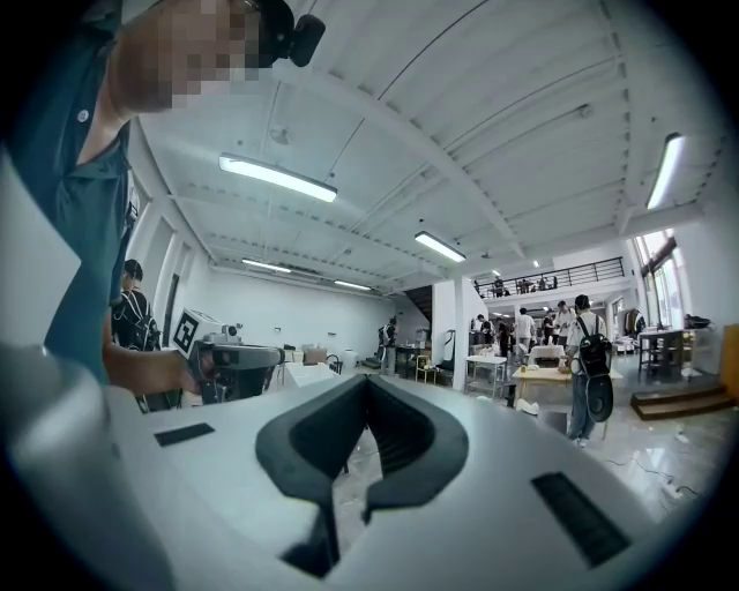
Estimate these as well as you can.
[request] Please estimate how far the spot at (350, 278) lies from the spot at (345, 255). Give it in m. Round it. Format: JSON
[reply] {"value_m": 1.3}
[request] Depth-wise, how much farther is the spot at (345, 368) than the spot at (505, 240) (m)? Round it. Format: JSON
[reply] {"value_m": 2.7}
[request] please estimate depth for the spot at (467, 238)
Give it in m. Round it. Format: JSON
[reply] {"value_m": 2.7}
